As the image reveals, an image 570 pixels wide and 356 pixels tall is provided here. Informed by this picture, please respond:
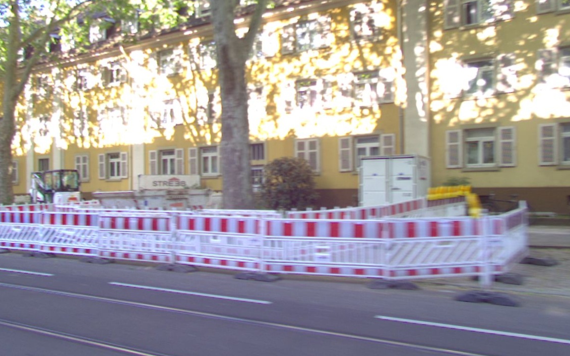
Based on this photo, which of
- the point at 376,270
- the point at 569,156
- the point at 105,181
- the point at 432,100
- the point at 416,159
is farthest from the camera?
the point at 105,181

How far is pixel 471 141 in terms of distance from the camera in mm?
21913

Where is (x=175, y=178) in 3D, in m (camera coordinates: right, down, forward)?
(-6.45, 0.01, 28.99)

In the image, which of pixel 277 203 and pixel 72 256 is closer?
pixel 72 256

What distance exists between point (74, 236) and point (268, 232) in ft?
24.3

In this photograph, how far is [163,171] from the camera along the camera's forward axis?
96.6 ft

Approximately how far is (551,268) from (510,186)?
39.0 ft

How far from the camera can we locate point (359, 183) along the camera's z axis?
23486 millimetres

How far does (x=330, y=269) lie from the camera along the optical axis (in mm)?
10303

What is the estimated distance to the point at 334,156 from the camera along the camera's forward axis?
24.1 m

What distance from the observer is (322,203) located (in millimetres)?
24264

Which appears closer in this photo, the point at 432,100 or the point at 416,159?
the point at 416,159

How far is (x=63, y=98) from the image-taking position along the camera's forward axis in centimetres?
3356

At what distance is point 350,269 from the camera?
393 inches

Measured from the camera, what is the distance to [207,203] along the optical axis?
1652 cm

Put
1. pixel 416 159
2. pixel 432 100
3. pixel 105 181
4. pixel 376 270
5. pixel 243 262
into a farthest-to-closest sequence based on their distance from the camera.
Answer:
pixel 105 181 → pixel 432 100 → pixel 416 159 → pixel 243 262 → pixel 376 270

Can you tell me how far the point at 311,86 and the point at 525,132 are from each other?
32.1ft

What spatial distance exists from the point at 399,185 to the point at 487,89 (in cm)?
613

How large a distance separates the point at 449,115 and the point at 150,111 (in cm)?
1681

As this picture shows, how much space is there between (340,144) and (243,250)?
45.5 feet

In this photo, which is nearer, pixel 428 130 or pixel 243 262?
pixel 243 262

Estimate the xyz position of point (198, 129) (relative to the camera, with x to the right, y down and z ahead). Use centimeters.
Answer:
(-488, -267, 2796)

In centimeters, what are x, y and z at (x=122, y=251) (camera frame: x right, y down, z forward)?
(-343, 151, 1038)
